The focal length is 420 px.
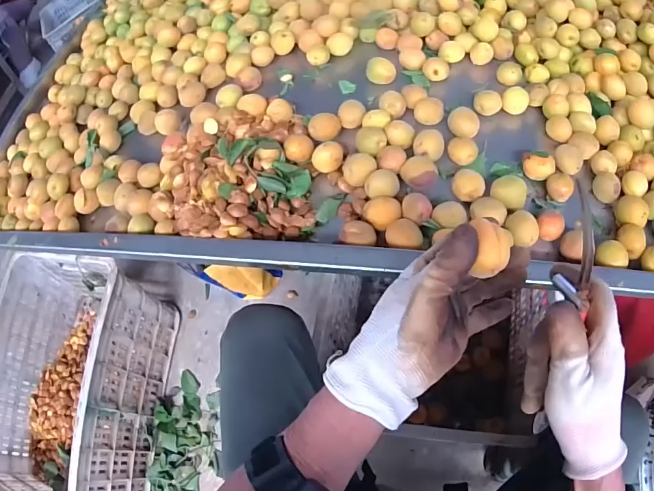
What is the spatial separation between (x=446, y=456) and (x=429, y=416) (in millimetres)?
93

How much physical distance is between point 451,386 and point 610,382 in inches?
23.22

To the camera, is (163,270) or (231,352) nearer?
(231,352)

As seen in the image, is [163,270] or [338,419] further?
[163,270]

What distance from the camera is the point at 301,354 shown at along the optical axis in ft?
1.422

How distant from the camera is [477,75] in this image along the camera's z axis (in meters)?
0.634

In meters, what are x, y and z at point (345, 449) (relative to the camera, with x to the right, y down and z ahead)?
(0.010, 0.138, 0.262)

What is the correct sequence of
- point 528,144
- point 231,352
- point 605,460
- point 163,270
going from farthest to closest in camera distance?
point 163,270 → point 528,144 → point 231,352 → point 605,460

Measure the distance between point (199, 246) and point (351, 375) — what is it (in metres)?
0.281

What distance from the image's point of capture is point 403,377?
262mm

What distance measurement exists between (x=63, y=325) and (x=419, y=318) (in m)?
1.033

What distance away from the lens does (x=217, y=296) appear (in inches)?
37.36

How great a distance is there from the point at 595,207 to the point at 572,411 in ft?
1.221

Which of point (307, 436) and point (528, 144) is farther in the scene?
point (528, 144)

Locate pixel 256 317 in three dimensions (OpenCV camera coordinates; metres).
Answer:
(-0.080, 0.079, 0.463)

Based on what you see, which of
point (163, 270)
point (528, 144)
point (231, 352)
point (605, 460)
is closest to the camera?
point (605, 460)

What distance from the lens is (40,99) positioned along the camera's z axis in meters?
0.778

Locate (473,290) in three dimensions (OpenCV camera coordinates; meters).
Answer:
(0.114, 0.034, 0.312)

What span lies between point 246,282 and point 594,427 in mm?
706

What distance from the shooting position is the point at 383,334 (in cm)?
26.6

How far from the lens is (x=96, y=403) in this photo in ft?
2.084

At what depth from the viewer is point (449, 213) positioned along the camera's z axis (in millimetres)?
471

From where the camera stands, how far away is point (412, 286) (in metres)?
0.265
